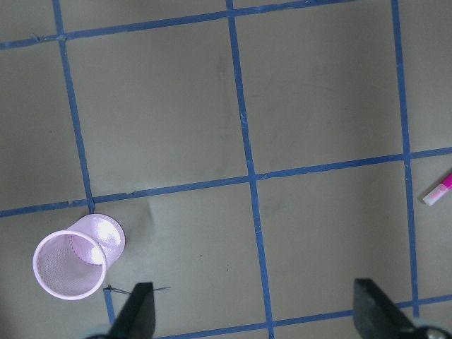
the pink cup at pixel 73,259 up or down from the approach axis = down
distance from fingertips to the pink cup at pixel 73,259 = 0.42 metres
